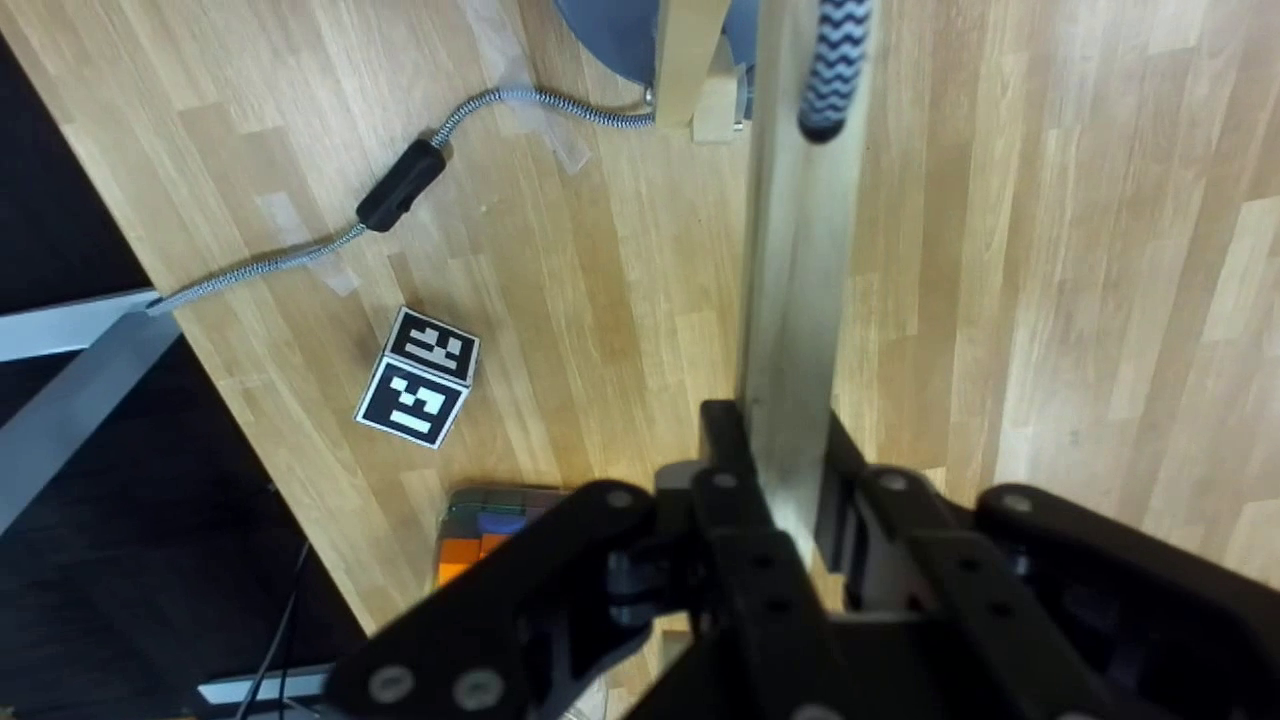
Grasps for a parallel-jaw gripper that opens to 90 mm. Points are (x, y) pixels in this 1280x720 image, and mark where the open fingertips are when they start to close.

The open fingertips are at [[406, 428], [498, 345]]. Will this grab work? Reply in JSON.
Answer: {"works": true}

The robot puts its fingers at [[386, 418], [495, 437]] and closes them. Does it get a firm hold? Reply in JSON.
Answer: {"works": false, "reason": "slips"}

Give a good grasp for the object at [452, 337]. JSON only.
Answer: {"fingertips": [[361, 351], [479, 394]]}

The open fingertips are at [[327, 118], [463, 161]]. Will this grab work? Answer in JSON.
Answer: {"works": false, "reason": "off_balance"}

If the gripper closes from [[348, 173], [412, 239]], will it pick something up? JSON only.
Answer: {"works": true}

